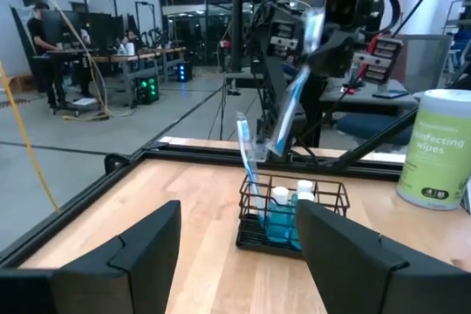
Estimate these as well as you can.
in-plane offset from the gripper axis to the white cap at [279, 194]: 88 mm to the right, 131 mm down
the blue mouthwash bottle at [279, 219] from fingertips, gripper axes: 90 mm to the right, 169 mm down, 265 mm forward
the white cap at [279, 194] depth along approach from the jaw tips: 270 mm
